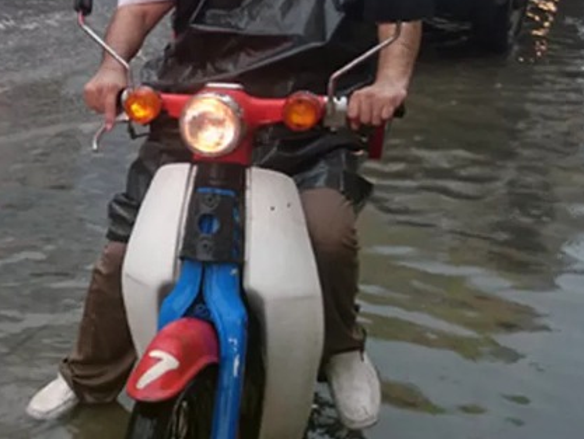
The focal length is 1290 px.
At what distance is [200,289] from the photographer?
121 inches

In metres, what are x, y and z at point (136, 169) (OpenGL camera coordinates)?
(-0.43, 0.14, -3.50)

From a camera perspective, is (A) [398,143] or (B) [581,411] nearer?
(B) [581,411]

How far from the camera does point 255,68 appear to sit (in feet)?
11.2

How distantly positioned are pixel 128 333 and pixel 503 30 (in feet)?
18.6

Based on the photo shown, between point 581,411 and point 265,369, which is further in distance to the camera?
point 581,411

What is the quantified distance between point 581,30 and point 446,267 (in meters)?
5.38

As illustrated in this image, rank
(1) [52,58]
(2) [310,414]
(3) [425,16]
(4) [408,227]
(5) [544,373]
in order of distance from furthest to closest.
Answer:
(1) [52,58] → (4) [408,227] → (5) [544,373] → (2) [310,414] → (3) [425,16]

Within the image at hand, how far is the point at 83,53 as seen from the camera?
8586 mm

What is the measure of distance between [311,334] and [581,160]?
156 inches

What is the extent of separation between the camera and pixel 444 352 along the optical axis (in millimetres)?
4526

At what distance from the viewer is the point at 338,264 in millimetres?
3368

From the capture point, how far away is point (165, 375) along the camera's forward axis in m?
2.76

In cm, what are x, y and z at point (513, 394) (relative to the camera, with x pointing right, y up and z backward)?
(70, -56, -427)

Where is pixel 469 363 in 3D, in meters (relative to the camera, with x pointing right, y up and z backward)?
(0.59, -0.48, -4.46)

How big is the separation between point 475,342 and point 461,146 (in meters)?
2.50

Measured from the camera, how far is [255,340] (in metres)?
3.17

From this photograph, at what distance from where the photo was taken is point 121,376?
3.80m

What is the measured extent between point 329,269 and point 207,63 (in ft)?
2.15

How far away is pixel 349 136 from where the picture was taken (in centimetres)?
352

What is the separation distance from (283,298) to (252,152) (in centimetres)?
42

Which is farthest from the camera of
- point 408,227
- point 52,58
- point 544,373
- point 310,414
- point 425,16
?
point 52,58

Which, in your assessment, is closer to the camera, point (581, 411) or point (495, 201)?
point (581, 411)
